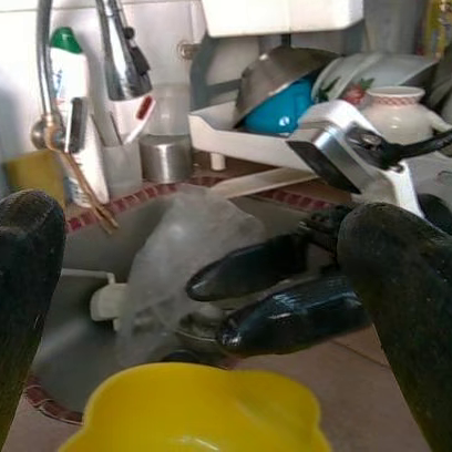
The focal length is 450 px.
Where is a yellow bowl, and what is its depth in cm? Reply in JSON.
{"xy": [197, 410], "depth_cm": 23.5}
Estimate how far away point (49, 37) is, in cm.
57.2
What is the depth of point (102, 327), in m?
0.621
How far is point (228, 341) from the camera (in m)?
0.196
